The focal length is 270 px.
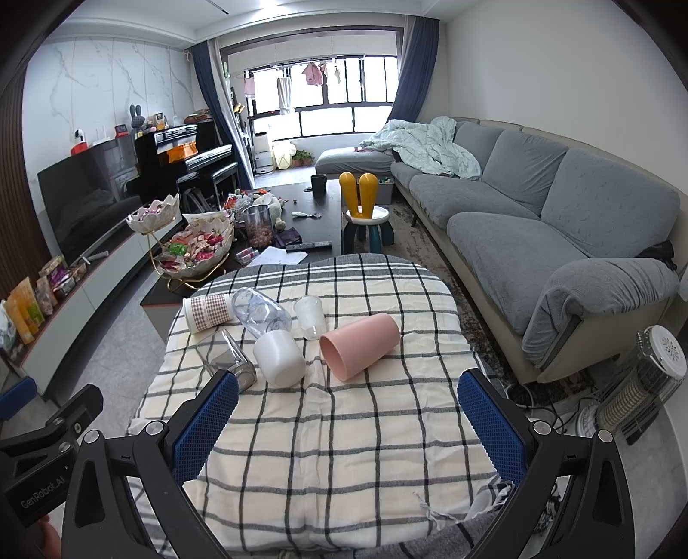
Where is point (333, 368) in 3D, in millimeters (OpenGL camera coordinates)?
(-23, -111, -396)

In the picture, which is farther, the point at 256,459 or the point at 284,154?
the point at 284,154

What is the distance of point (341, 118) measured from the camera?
3.934 meters

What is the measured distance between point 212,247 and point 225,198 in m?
2.503

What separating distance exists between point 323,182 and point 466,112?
2199mm

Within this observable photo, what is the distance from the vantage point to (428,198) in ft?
4.435

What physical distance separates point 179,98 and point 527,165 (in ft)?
12.164

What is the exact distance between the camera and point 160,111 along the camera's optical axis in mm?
1816

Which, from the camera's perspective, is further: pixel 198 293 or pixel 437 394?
pixel 198 293

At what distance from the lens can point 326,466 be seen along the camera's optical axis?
278 millimetres

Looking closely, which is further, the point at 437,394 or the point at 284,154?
the point at 284,154

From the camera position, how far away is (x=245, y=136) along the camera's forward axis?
11.573 feet

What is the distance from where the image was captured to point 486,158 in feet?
5.440

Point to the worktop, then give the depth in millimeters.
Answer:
(344, 430), 319 millimeters

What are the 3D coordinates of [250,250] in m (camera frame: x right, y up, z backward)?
(-0.345, 0.160, -0.887)

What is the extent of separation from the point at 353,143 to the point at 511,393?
182.52 inches

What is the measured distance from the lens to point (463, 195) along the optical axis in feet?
4.181

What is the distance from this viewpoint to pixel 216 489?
0.240m
